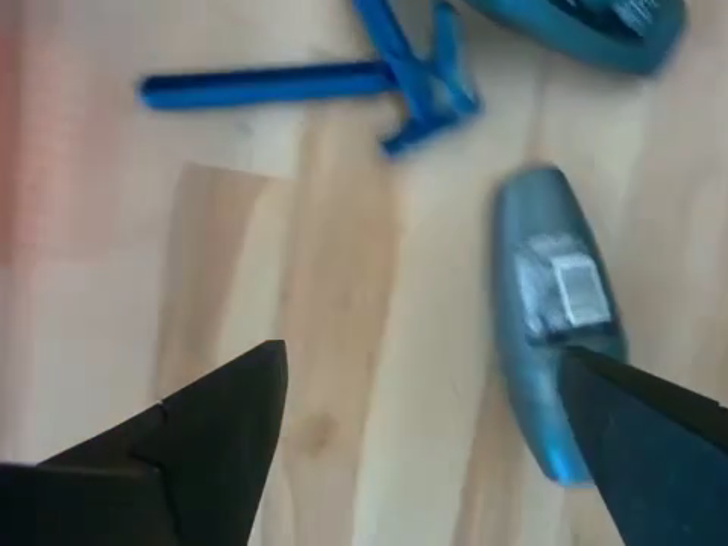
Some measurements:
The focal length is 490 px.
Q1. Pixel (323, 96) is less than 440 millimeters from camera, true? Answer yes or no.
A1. yes

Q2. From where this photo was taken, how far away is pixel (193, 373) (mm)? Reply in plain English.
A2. The camera is separated from pixel (193, 373) by 193 millimeters.

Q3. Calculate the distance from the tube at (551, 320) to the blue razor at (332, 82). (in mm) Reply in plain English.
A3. distance from the tube at (551, 320) to the blue razor at (332, 82) is roughly 116 millimeters

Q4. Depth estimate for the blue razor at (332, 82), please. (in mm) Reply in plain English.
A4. The blue razor at (332, 82) lies at roughly 177 millimeters from the camera.

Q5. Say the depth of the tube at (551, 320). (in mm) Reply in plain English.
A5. The distance between the camera and the tube at (551, 320) comes out to 174 millimeters.

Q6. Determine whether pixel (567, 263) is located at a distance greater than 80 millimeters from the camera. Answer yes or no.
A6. yes

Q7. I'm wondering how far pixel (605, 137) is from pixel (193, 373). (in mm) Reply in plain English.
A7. A string stretched from pixel (193, 373) to pixel (605, 137) would measure 188 millimeters.

